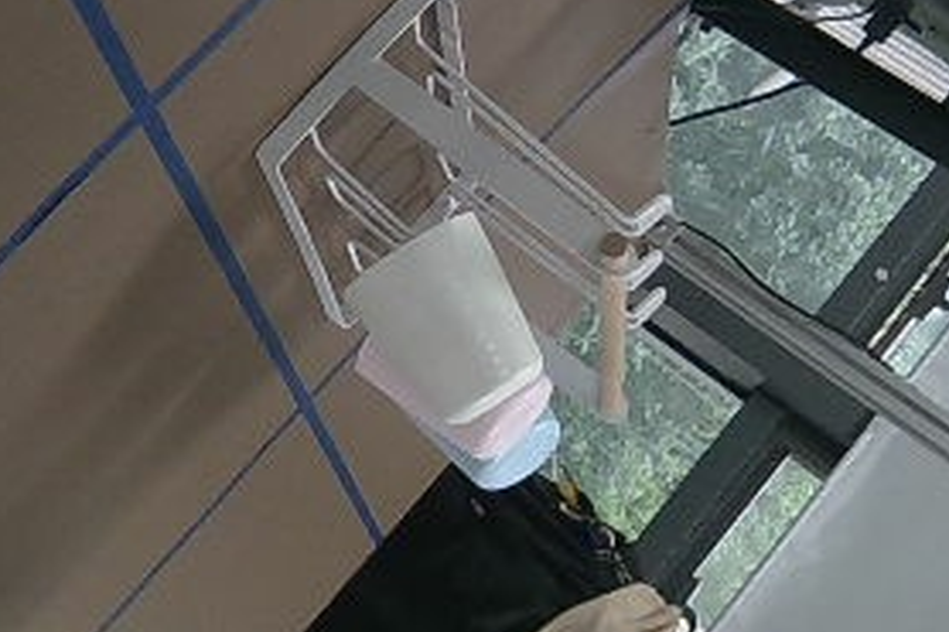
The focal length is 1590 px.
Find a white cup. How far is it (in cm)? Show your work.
Location: (438, 305)
Edges: (404, 247), (499, 402)
Apparent size = √((499 - 404)² + (402 - 247)²) = 182 px
Physical size ≈ 8.4 cm
Distance = focal length × physical size / apparent size = 1590 × 8.4 / 182 = 73.4 cm
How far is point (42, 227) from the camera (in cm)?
65.2
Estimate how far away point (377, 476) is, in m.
1.253
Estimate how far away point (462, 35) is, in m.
0.873
